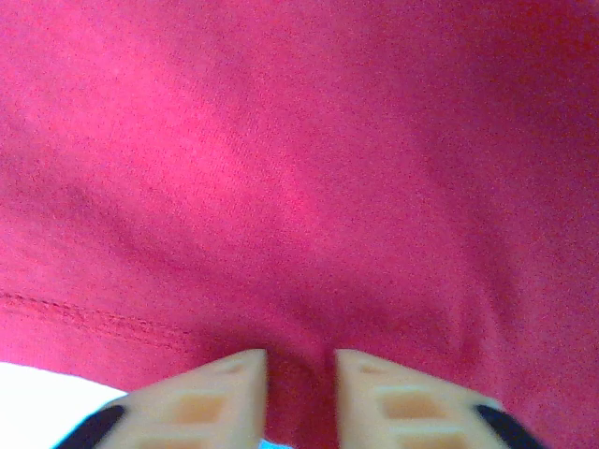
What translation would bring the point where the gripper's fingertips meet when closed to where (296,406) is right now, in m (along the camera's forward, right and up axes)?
(0.000, -0.002, -0.010)

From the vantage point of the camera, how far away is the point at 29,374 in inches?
3.33

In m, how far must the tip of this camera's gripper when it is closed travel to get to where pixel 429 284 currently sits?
0.04

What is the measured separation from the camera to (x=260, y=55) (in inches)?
3.41

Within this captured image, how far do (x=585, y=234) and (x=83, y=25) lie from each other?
0.14 metres

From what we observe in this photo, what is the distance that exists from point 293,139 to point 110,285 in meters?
0.06

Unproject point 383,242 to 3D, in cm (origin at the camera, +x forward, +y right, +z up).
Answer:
(9.3, 2.1, -0.4)

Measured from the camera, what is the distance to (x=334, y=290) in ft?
0.30

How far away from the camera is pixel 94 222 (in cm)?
8.4

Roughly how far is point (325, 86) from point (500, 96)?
0.05 meters

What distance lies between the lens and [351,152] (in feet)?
0.30

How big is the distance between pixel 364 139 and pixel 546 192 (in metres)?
0.05

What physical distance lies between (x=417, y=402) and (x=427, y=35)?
85 mm

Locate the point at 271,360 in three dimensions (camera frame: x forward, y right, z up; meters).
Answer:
(0.092, -0.007, -0.033)

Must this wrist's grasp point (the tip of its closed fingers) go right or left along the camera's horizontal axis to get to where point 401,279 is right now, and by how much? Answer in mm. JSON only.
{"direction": "right", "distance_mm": 25}

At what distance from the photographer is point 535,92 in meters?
0.10

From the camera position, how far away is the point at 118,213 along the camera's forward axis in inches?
3.34

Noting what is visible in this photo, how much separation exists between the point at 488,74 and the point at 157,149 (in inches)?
3.33

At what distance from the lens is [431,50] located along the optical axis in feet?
0.30

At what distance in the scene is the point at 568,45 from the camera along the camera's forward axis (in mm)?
96

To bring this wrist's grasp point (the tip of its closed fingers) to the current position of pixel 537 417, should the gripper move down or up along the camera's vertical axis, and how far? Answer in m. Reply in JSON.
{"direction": "down", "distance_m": 0.019}

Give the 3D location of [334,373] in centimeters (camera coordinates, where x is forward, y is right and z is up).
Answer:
(9.5, 0.9, -3.8)
